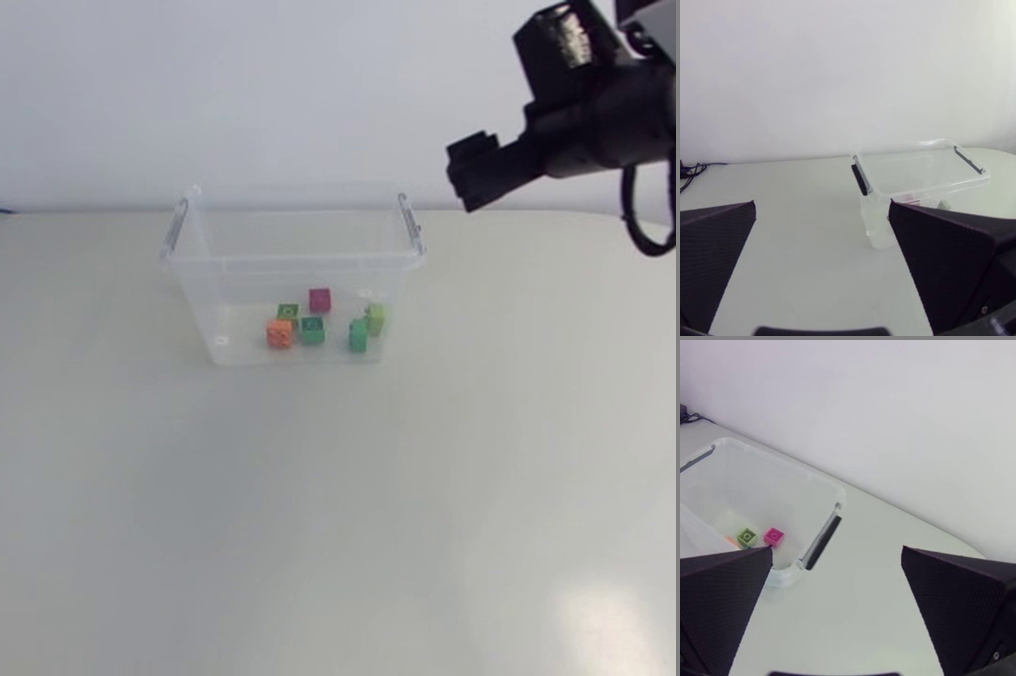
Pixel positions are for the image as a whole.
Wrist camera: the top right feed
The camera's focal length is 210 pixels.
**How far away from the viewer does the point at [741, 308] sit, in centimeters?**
Around 29.9cm.

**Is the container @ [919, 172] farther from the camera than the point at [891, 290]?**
Yes

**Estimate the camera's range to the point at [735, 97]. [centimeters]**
The camera is 61.9cm from the point at [735, 97].

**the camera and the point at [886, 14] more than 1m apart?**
No

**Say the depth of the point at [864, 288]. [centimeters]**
Close to 36.5cm.

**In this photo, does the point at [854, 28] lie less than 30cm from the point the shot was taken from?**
No

